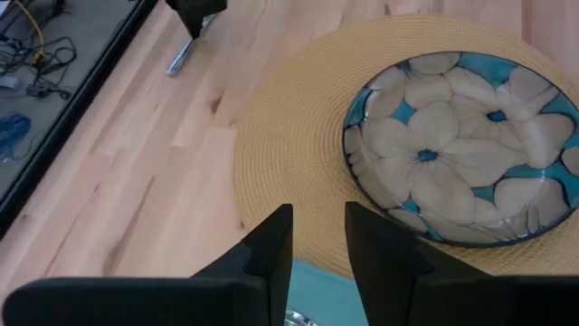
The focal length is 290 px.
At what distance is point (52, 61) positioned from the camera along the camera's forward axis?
2.041m

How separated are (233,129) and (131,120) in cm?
17.1

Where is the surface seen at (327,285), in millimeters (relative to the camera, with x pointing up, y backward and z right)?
(-107, -262, 32)

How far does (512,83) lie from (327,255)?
25.7 centimetres

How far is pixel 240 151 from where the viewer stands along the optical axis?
0.360 m

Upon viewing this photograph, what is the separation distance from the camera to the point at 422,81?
32.8 cm

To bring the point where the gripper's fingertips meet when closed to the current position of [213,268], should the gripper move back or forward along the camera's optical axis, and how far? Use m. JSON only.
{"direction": "back", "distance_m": 0.048}

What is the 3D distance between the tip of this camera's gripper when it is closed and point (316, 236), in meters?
0.191

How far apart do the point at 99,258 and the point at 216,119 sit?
21.8 centimetres

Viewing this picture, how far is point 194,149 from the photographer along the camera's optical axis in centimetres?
38.0

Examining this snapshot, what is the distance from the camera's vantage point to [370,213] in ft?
0.305

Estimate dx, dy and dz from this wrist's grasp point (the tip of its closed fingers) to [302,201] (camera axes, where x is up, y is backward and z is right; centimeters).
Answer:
(-1.8, -20.3, 0.1)

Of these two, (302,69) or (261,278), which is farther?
(302,69)

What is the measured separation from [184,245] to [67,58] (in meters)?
2.378

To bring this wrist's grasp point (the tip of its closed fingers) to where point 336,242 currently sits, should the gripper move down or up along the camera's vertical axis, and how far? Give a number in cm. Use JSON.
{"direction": "down", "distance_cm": 5.5}

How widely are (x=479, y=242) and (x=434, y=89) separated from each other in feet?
0.561

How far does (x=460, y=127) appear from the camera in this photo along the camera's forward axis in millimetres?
300

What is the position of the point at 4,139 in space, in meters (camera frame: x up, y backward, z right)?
(0.171, -1.810, -1.791)

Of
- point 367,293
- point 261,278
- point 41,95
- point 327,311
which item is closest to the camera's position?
point 261,278

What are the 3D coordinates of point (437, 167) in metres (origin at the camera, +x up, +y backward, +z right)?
(-0.001, -0.287, 0.143)

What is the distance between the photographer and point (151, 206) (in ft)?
1.173

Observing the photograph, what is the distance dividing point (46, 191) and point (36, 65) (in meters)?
2.329

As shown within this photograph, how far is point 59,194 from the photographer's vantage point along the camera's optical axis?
1.314ft

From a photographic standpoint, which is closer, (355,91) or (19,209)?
(355,91)

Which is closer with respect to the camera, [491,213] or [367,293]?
[367,293]

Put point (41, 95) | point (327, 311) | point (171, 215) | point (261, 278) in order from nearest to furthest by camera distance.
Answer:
point (261, 278) < point (327, 311) < point (171, 215) < point (41, 95)

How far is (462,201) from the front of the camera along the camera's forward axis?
0.873ft
